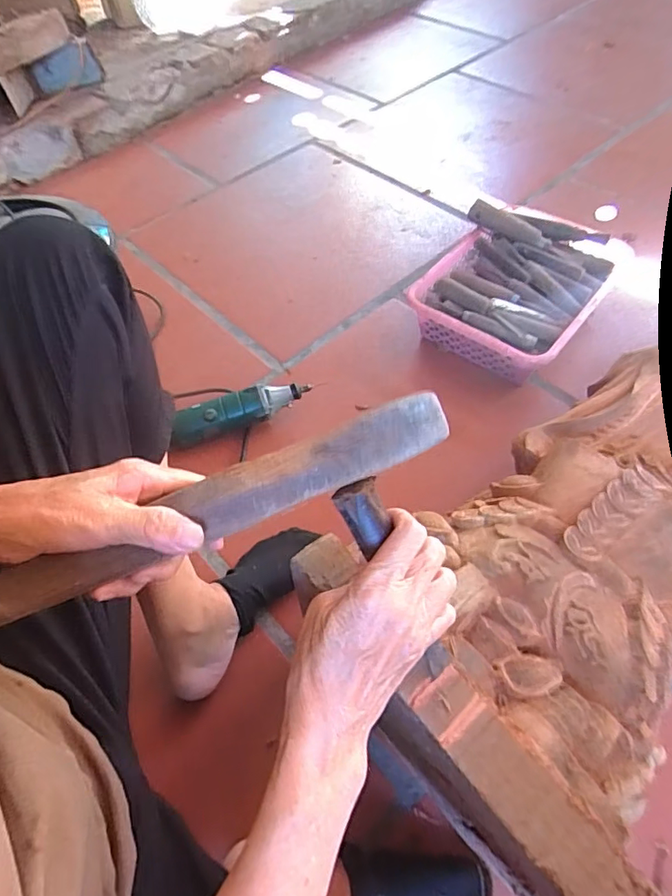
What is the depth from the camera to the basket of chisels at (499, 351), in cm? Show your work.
Edges: (406, 289), (612, 289)
True size parallel to the image plane: about 32.5 cm
Size in pixels = 612 - 406 = 206 px
Focal length: about 520 px
Depth = focal length * true size / size in pixels = 520 * 32.5 / 206 = 82.0 cm
